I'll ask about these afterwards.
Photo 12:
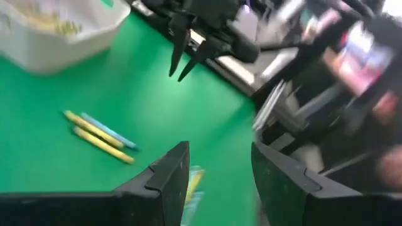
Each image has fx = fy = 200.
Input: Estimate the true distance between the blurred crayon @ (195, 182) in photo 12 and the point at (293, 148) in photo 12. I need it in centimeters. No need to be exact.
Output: 49
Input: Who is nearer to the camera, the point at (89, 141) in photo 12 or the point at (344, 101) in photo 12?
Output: point at (89, 141) in photo 12
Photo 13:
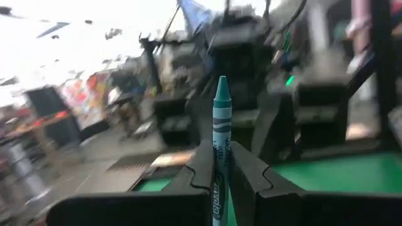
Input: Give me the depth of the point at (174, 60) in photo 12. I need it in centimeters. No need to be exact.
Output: 30
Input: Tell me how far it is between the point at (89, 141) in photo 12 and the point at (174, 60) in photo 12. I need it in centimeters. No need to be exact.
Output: 16
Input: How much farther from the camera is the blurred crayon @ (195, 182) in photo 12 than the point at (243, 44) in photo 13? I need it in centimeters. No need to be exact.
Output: 13
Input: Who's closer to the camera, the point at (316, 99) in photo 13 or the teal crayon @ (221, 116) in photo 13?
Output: teal crayon @ (221, 116) in photo 13
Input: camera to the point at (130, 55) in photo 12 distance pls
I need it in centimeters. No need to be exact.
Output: 43
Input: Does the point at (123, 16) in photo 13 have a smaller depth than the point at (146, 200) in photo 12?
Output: No
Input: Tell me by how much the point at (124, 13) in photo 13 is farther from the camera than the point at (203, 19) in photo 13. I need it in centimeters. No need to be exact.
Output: 289
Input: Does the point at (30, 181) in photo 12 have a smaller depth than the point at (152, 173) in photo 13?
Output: Yes
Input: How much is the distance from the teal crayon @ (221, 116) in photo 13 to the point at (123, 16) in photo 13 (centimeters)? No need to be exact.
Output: 452
